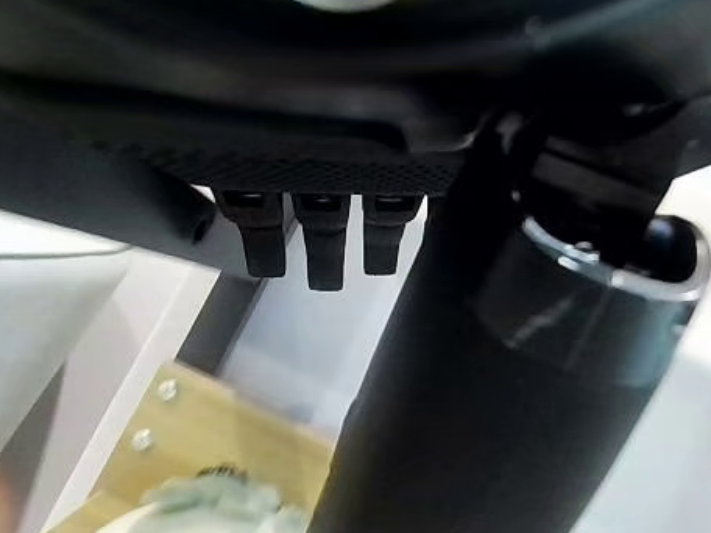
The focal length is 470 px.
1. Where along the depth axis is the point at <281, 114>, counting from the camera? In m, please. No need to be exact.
0.05 meters
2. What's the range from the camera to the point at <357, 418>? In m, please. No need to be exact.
0.07 meters
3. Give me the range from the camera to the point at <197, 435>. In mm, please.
255 millimeters
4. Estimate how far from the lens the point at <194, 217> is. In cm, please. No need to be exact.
15 centimeters
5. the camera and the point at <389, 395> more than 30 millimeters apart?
yes
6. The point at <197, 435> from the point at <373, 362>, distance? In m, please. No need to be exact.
0.22 meters
